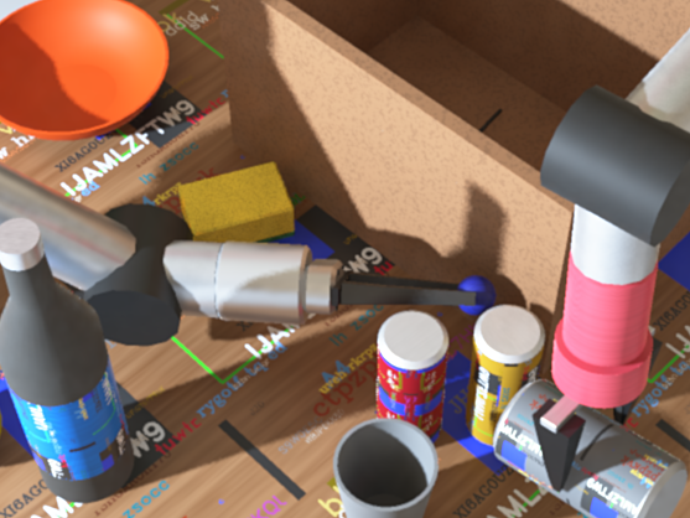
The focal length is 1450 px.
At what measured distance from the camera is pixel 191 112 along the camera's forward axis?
1409 mm

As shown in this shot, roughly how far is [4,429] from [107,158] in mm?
300

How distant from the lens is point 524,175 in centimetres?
107.1

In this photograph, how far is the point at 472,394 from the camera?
1.146 m

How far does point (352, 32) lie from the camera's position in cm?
140.7

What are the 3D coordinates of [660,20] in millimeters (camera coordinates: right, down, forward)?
(268, -202, 1228)

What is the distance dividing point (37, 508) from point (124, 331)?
0.514 feet

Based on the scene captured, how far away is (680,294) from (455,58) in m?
0.341

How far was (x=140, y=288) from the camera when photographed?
1141 mm

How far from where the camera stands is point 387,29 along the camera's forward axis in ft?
4.766

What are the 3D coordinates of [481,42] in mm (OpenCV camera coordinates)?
(135, -213, 1431)

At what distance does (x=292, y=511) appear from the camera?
115.3cm

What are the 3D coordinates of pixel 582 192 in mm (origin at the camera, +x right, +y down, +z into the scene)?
(133, -37, 809)

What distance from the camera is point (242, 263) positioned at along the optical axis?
1.157 m

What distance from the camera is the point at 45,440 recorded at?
1.081 m
